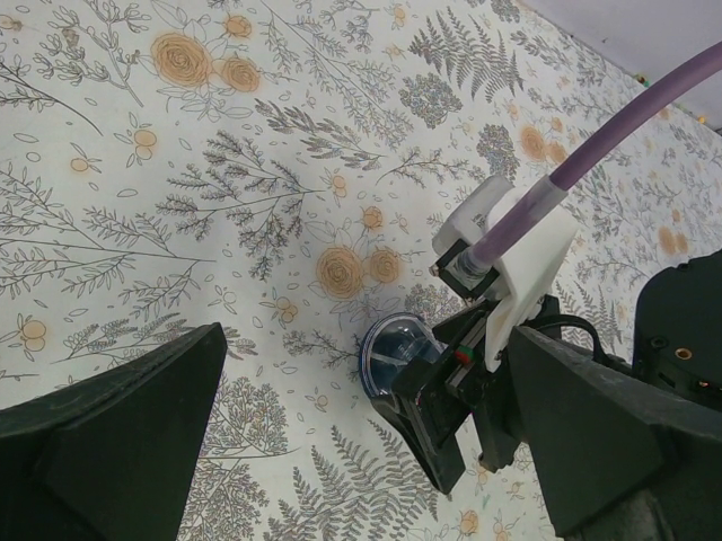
The 3D distance between point (675, 152) and point (399, 96) comes to 495 mm.
The 3D distance between point (547, 316) and point (144, 428) comes to 206 mm.
The 3D distance between point (428, 285) and point (422, 83) comes to 190 mm.
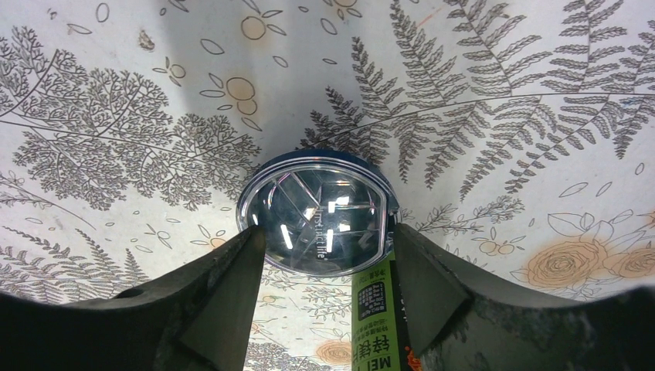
The 3D distance between point (100, 89) and point (401, 353) comes to 163 mm.
The 3D distance between point (340, 60) and point (568, 97) comes to 90 mm.
The 3D distance between point (344, 194) and point (72, 22) comes to 120 mm.
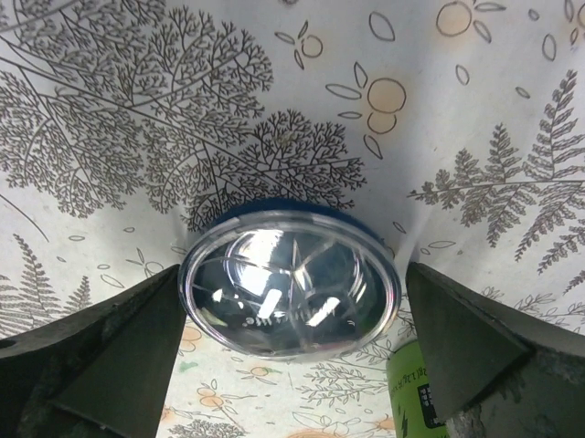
The 3D distance between point (317, 267) and point (82, 284) comes to 97 mm.
The 3D distance between point (131, 195) and point (492, 338) comes to 114 mm.
The 3D distance between point (514, 338) and point (335, 232) comes to 63 mm.
